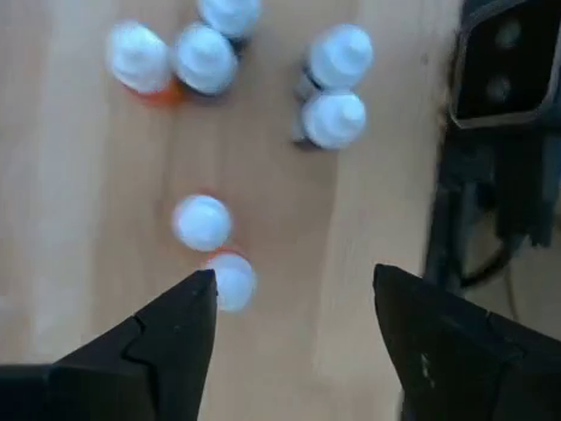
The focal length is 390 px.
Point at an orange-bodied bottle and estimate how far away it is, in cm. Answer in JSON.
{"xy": [137, 48], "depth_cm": 11.3}
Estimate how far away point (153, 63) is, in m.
0.114
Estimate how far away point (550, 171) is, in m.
0.129
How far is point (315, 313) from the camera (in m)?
0.168
